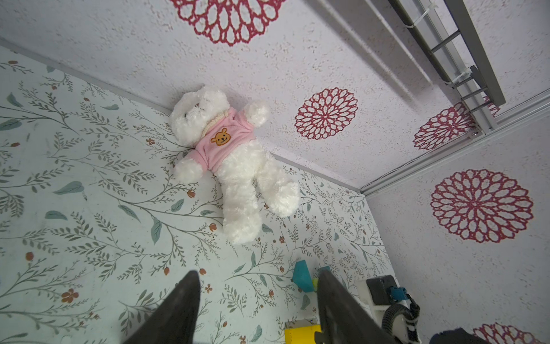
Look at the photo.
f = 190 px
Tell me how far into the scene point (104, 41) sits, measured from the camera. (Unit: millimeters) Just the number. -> 350
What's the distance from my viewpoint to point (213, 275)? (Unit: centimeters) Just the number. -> 32.7
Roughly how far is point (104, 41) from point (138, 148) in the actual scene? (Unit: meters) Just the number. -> 0.191
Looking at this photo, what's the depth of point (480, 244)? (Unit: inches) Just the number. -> 21.6
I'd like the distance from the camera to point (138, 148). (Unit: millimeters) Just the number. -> 358
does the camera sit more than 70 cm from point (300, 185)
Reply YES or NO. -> NO
